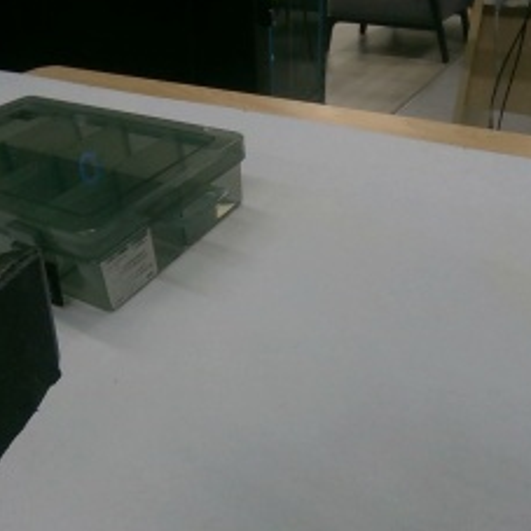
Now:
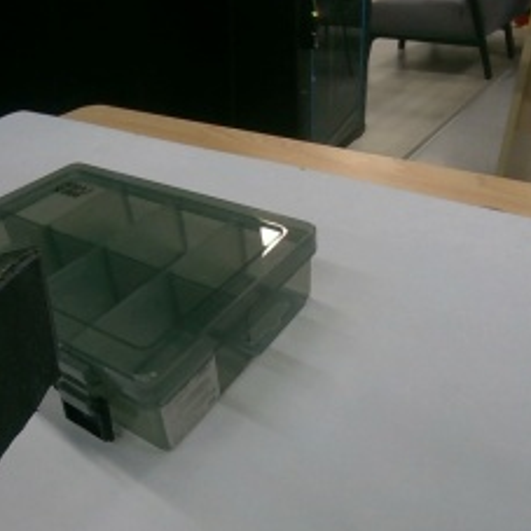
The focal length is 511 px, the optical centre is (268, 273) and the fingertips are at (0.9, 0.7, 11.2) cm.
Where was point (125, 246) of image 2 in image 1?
[72, 155]
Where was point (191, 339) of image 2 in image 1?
[126, 208]
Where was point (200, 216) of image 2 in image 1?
[142, 135]
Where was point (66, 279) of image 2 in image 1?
[19, 179]
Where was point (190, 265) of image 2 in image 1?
[132, 166]
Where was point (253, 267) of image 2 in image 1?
[184, 164]
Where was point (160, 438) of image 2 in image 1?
[102, 297]
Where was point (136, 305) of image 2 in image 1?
[81, 191]
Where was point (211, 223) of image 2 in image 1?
[152, 138]
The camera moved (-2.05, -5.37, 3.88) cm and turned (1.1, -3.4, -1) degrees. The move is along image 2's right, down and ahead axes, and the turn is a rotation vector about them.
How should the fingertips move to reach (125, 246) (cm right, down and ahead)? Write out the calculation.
In image 1: (72, 155)
Lens distortion: small
Without the rotation = (72, 155) rotated by (-1.1, 3.4, 1) degrees = (109, 165)
Shift in y = 165 - 246 = -81 px
Pixels from centre = 165 - 273 = -108 px
Depth = (focal length * move down - pixels from centre * move ahead) / shift = (511 * (-5.37) - (-108) * 3.88) / (-81) = (-2744.07 - (-419.04)) / (-81) = -2325.03 / (-81) = 28.7 cm
Right of the camera = (x - centre x) * depth / focal length = (125 - 268) * 28.7 / 511 = -8.0 cm
Down from the camera = (y - centre y) * depth / focal length = (246 - 273) * 28.7 / 511 = -1.5 cm
Offset = (right, down, depth) - fingertips = (-8.0, -1.5, 28.7) - (0.9, 0.7, 11.2) = (-8.9, -2.2, 17.5) cm
Would the fingertips close on that exact spot? no
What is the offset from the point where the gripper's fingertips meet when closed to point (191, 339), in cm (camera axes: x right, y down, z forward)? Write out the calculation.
In image 1: (126, 208)
Lens distortion: small
Without the rotation = (126, 208) rotated by (-1.1, 3.4, 1) degrees = (159, 217)
Shift in y = 217 - 339 = -122 px
Pixels from centre = 217 - 273 = -56 px
Depth = (focal length * move down - pixels from centre * move ahead) / shift = (511 * (-5.37) - (-56) * 3.88) / (-122) = (-2744.07 - (-217.28)) / (-122) = -2526.79 / (-122) = 20.7 cm
Right of the camera = (x - centre x) * depth / focal length = (191 - 268) * 20.7 / 511 = -3.1 cm
Down from the camera = (y - centre y) * depth / focal length = (339 - 273) * 20.7 / 511 = 2.7 cm
Offset = (right, down, depth) - fingertips = (-3.1, 2.7, 20.7) - (0.9, 0.7, 11.2) = (-4.0, 2.0, 9.5) cm
Would the fingertips close on that exact spot? no
